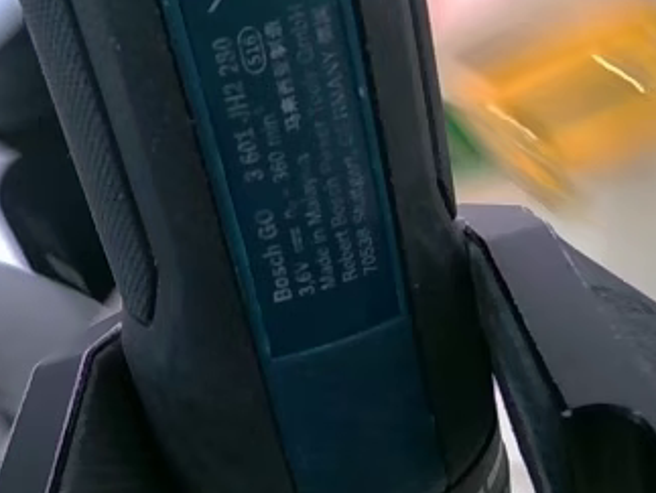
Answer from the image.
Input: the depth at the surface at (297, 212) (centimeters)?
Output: The depth is 6.4cm.
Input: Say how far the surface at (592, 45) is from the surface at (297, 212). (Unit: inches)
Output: About 13.0in, straight-line.
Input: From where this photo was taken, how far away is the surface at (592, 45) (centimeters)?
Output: Its depth is about 36.0cm.
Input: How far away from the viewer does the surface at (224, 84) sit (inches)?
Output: That's 2.3in.
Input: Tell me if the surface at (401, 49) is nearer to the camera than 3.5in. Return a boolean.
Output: True
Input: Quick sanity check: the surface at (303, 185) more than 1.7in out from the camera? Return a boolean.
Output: True
